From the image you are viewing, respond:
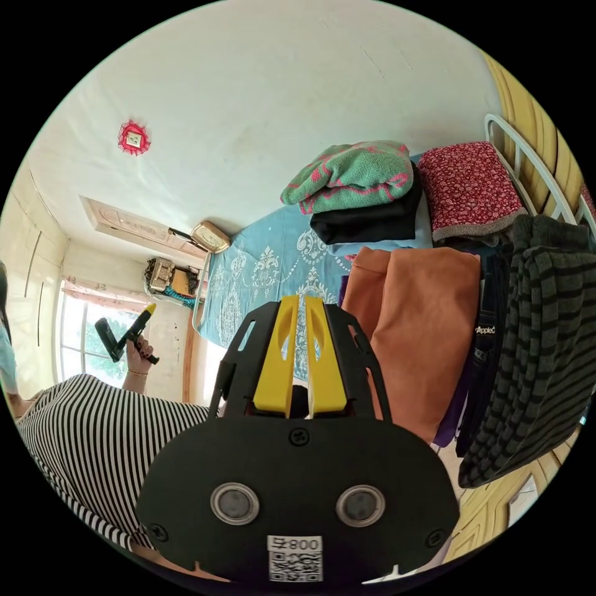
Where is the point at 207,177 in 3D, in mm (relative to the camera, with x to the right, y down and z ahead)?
(-650, -901, 968)

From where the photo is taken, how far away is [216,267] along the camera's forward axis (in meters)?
1.94

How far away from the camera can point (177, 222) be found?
5.234 feet

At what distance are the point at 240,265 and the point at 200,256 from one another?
205.9cm

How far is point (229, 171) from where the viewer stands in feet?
3.04

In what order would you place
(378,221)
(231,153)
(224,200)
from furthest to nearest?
(224,200)
(231,153)
(378,221)

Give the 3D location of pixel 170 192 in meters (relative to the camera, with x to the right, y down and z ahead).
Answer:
(-1.111, -0.953, 1.096)

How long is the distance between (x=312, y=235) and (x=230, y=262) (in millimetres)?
1052

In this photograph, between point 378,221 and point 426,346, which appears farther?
point 378,221

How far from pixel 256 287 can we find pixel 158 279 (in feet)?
9.50

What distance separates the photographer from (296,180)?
43.7 centimetres

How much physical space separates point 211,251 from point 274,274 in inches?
53.78

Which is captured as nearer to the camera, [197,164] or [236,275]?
[197,164]

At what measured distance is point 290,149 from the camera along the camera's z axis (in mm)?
744

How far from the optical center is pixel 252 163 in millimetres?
862

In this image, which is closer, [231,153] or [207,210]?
[231,153]

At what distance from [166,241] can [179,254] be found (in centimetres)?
41.2

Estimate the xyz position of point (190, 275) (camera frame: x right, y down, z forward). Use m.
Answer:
(-2.296, -0.573, 3.315)

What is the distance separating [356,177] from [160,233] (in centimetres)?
295.2

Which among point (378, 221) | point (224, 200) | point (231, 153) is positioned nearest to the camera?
point (378, 221)

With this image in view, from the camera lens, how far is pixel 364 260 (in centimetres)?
39.2

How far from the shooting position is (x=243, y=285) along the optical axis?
4.574ft

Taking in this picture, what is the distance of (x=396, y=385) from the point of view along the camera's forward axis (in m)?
0.33
